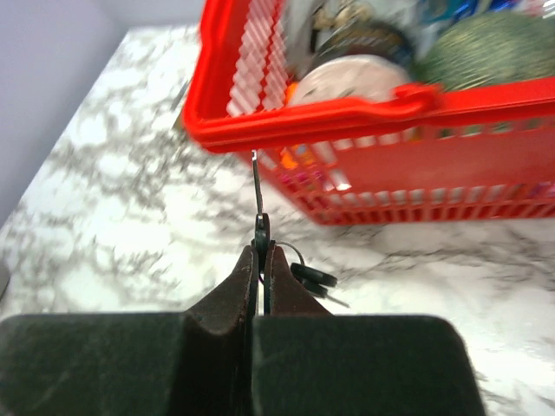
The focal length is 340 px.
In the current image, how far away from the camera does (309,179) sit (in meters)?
0.292

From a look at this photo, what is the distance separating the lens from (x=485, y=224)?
36.5 centimetres

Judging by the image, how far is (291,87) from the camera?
376 mm

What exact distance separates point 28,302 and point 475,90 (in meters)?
0.658

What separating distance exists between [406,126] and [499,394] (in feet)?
0.891

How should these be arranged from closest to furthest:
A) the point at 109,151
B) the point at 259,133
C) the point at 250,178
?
the point at 259,133, the point at 250,178, the point at 109,151

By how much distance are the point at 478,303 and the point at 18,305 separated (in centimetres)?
65.8

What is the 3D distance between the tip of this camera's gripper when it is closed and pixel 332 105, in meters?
0.092

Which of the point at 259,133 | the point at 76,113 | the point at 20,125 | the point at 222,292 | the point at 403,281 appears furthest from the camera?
the point at 76,113

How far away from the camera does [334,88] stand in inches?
9.97

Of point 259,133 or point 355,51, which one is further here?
point 355,51

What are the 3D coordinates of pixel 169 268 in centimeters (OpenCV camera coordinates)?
(-15.5, 8.2, 47.8)

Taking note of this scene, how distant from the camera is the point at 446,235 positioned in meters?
0.374

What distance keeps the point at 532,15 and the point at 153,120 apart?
56.4 cm

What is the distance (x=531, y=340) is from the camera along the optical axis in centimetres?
31.0

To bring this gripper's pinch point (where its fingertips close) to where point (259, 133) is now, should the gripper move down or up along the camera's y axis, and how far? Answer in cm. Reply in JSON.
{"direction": "up", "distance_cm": 6.6}

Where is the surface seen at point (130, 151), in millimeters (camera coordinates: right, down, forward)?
(-271, -106, 615)

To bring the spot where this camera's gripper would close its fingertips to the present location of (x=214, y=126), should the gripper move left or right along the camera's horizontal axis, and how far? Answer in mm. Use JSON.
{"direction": "left", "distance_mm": 35}

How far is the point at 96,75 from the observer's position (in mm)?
797

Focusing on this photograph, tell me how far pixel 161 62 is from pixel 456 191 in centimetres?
64.2

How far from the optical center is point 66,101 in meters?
0.748

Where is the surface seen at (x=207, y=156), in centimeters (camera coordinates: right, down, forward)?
(-11.5, -8.5, 54.5)

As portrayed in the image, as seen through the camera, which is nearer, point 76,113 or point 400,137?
point 400,137

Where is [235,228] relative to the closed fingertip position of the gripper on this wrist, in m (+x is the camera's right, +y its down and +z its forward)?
(-0.055, 0.006, 0.320)

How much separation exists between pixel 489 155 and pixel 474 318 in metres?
0.183

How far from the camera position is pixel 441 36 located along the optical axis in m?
0.299

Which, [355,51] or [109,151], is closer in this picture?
[355,51]
